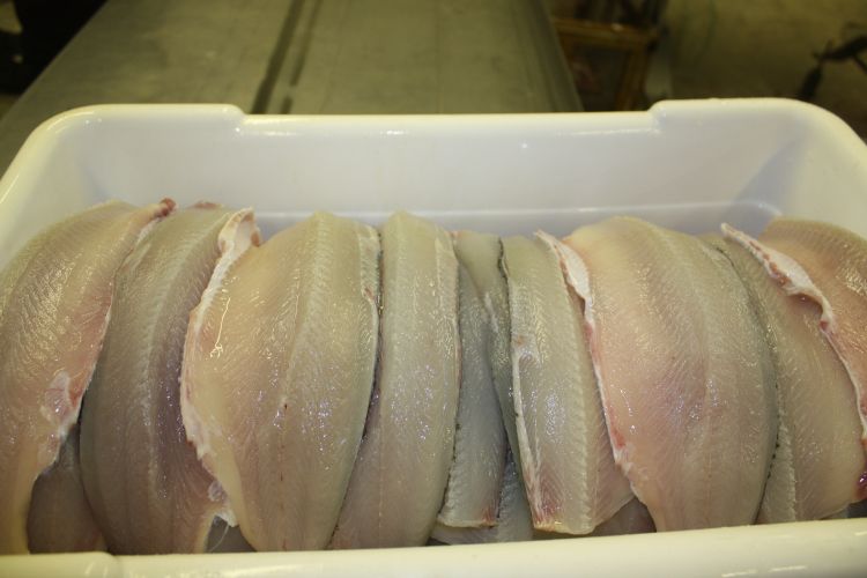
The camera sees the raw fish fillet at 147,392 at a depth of 0.71 metres.
